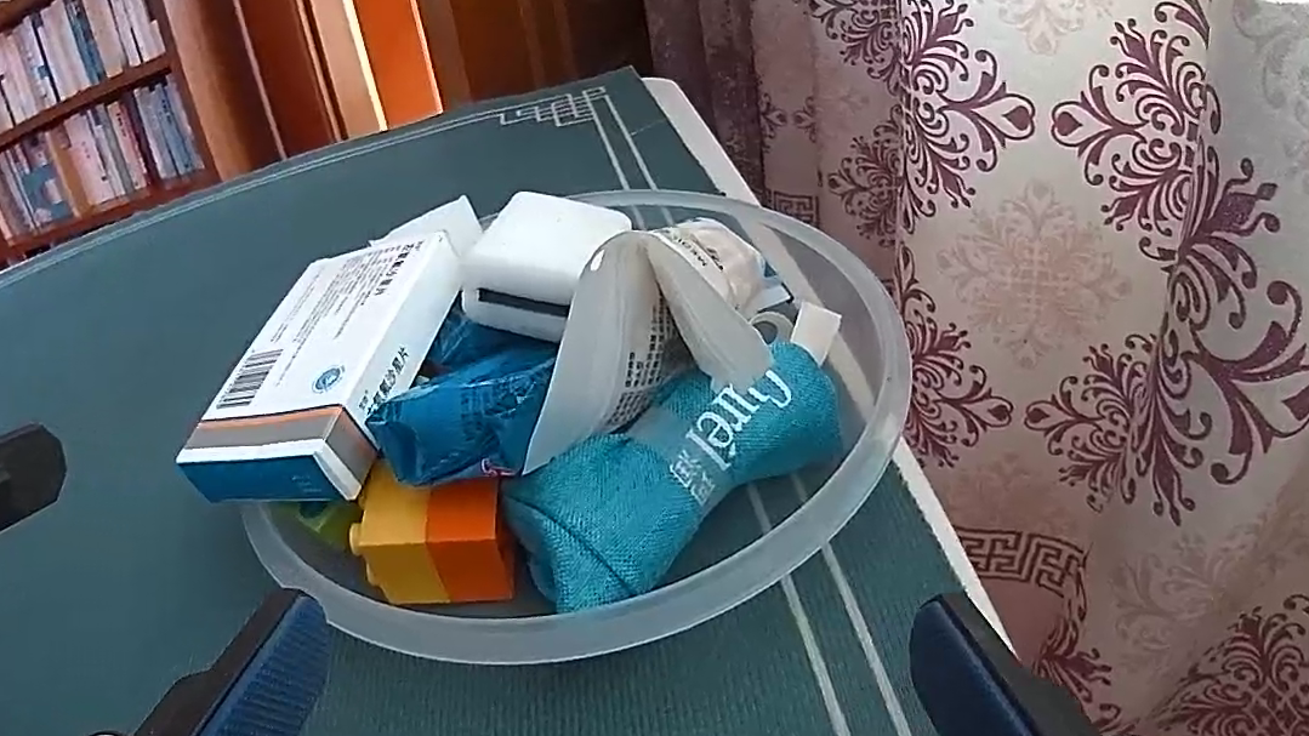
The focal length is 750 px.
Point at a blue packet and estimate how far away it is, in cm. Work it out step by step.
Position in the image: (470, 411)
Edge pixels: (387, 463), (547, 391)
Apparent span = sqrt((547 - 387)^2 + (463 - 391)^2) = 175 px
Real span: about 4.6 cm
Depth = focal length * real span / apparent span = 750 * 4.6 / 175 = 19.7 cm
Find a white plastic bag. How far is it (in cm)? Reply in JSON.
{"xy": [627, 338], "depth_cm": 19.4}
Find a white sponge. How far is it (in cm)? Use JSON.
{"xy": [536, 266], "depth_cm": 23.0}
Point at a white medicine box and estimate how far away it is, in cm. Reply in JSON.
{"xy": [324, 375], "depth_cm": 20.5}
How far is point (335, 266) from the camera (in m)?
0.255
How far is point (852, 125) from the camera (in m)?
0.570
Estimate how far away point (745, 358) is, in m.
0.197
